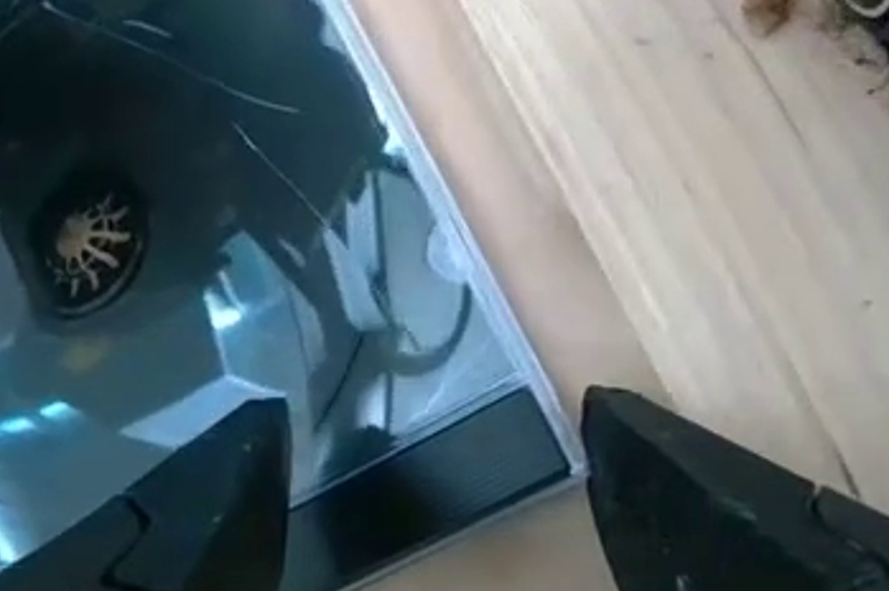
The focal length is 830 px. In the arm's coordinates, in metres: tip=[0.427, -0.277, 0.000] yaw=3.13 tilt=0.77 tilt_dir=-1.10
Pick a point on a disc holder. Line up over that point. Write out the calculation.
Disc holder: pixel (87, 243)
Going straight down, the gripper lands at: (429, 412)
Offset right in the picture: about -0.061 m
Offset up in the picture: about 0.033 m
Picture right, in the arm's axes = (cos(yaw), sin(yaw)) = (cos(3.13), sin(3.13)) = (-1.000, 0.012)
Picture up, in the arm's axes = (-sin(yaw), cos(yaw)) = (-0.012, -1.000)
Move = offset right * picture right + offset up * picture up = -0.061 * (-1.000, 0.012) + 0.033 * (-0.012, -1.000) = (0.061, -0.034) m
New position = tip + move = (0.427, -0.277) + (0.061, -0.034) = (0.488, -0.311) m
Distance to move = sqrt(0.061^2 + (-0.034)^2) = 0.070 m
Already lined up (within 0.02 m)? 0.070 >= 0.02, so no
